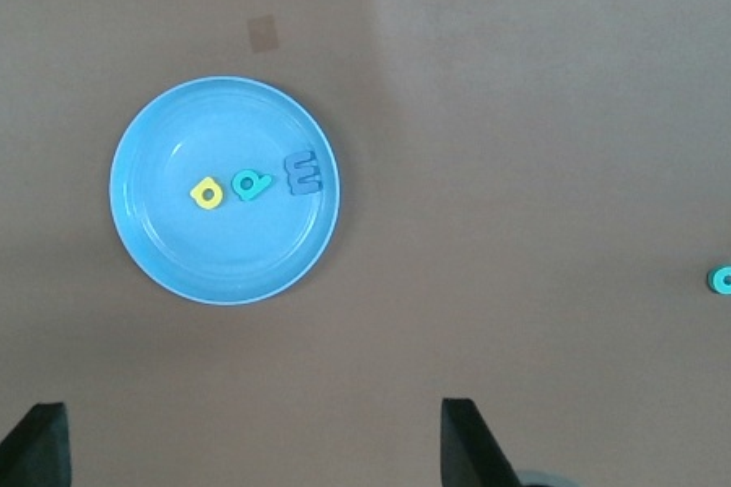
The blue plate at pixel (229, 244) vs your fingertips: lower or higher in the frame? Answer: higher
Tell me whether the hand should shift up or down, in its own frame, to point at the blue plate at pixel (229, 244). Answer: down
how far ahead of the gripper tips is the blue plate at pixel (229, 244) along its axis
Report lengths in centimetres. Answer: 39.8
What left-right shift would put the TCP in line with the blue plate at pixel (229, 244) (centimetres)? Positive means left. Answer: +5.1
